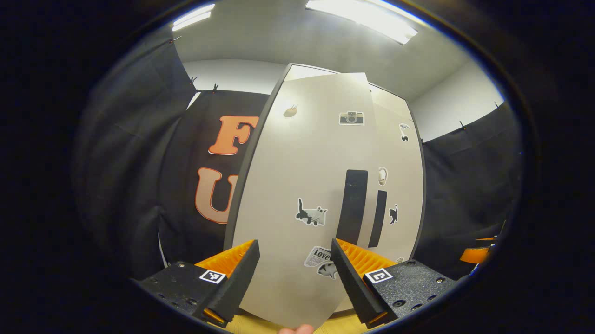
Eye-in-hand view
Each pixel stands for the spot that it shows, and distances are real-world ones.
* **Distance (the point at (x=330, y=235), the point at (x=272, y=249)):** 0.11 m
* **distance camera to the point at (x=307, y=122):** 0.32 m
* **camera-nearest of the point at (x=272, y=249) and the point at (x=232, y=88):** the point at (x=272, y=249)
